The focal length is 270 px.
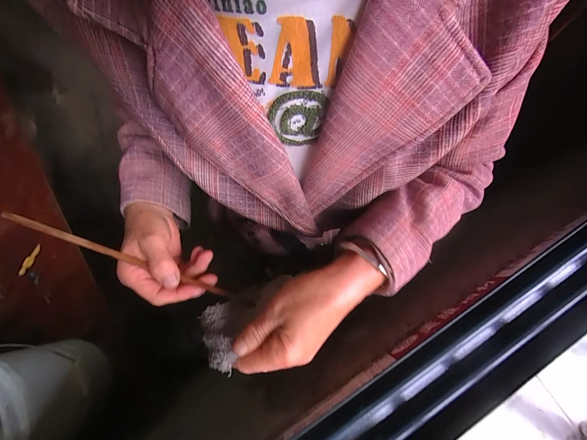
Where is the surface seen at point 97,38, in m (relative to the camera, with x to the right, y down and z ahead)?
(-0.149, -0.138, 0.202)

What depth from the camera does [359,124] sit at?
198mm

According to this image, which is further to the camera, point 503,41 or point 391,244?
point 391,244

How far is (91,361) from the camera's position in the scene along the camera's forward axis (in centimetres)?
60.6

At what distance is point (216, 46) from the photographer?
0.166m

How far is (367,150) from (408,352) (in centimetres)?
20.0

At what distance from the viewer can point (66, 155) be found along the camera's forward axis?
1.364 meters

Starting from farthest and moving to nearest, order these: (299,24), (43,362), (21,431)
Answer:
(43,362) > (21,431) > (299,24)

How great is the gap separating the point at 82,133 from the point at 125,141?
1601mm

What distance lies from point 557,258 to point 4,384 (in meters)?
0.787

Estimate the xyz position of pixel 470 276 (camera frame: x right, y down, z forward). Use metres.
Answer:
(0.224, 0.072, 0.337)

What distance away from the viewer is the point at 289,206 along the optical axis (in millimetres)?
271

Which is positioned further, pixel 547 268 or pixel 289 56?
pixel 547 268

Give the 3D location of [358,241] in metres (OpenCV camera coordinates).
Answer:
(0.063, 0.021, 0.259)

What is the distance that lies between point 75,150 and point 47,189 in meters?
0.852

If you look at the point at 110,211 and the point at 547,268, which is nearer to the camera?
the point at 547,268

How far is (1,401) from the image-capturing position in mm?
411

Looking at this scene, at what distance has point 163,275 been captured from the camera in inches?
10.47

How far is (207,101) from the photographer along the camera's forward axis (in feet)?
0.643

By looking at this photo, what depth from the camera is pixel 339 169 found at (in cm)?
23.9

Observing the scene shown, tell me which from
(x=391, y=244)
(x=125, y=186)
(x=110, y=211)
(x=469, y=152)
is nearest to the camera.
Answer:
(x=391, y=244)

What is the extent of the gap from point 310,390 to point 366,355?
7.9 cm

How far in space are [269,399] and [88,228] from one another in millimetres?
1441
